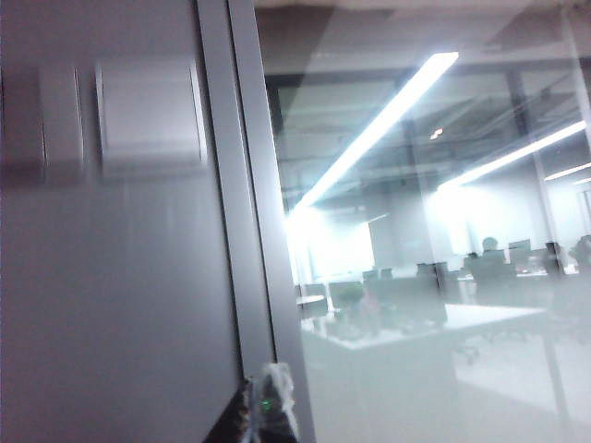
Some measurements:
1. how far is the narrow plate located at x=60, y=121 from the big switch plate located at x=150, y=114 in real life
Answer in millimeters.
69 mm
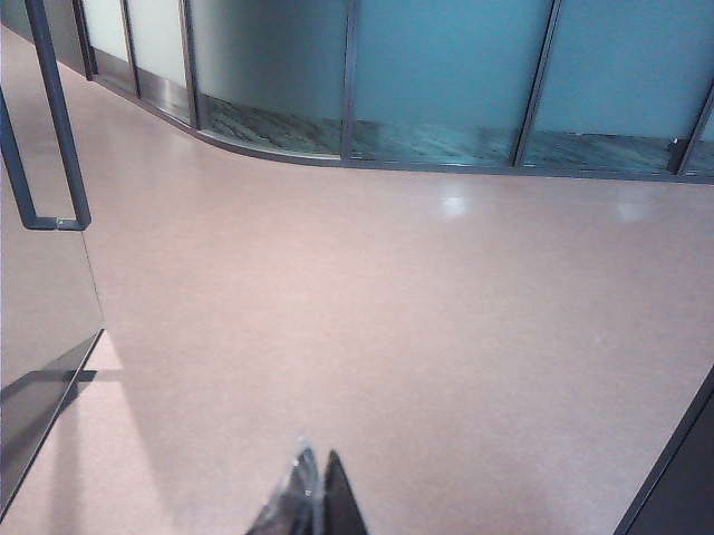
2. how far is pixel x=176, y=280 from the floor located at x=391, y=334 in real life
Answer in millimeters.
716 mm
